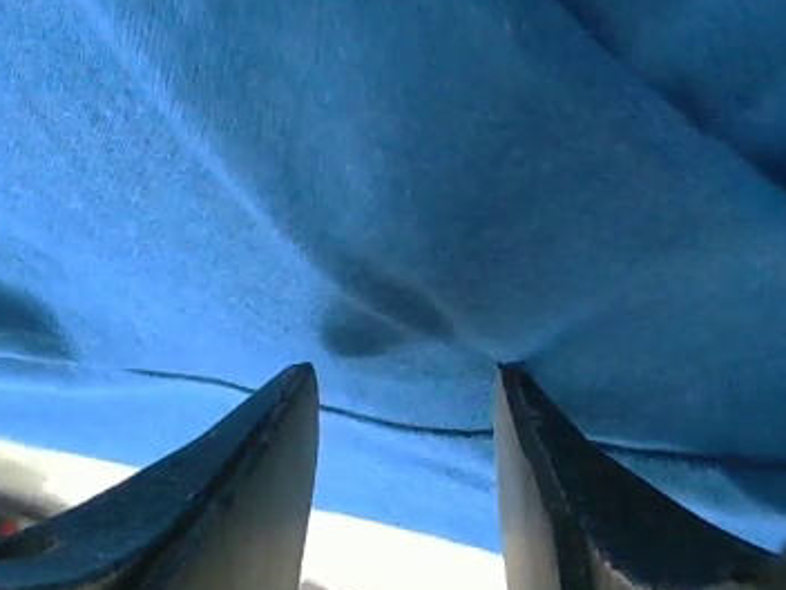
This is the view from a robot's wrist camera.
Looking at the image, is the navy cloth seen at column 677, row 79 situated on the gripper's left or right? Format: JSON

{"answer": "right"}

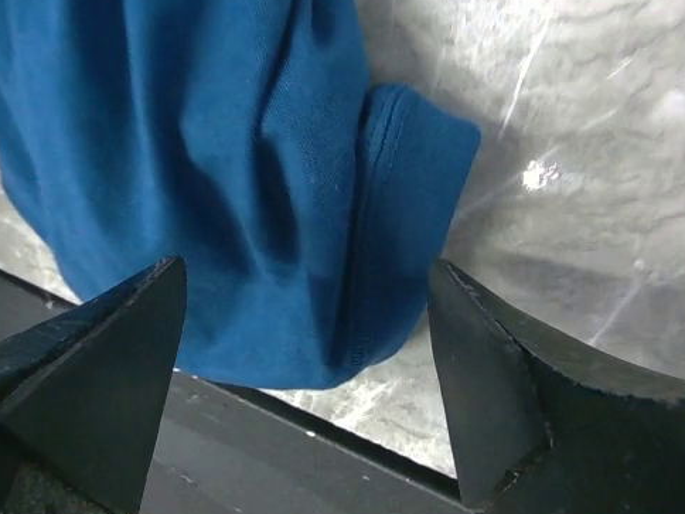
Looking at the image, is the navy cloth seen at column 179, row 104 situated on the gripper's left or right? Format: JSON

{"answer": "left"}

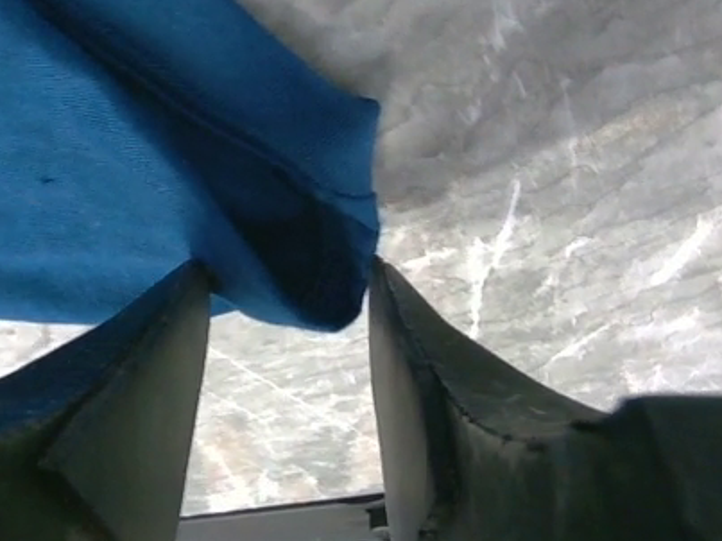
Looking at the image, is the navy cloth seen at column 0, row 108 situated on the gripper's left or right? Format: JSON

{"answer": "left"}

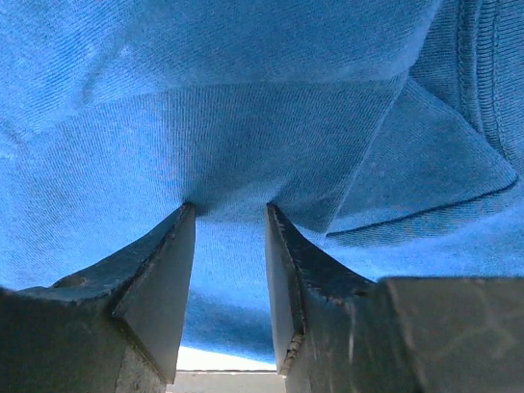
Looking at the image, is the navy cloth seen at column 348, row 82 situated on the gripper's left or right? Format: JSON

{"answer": "right"}

